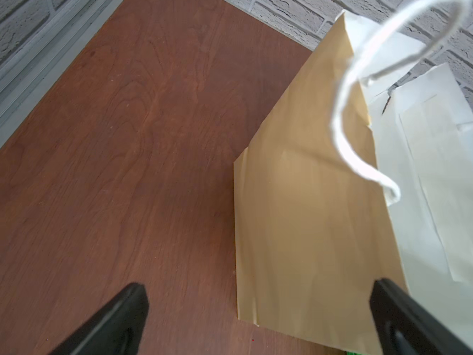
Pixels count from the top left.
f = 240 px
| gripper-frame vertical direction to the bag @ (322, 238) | down |
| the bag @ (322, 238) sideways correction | right: 43 millimetres |
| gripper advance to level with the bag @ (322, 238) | 66 millimetres |
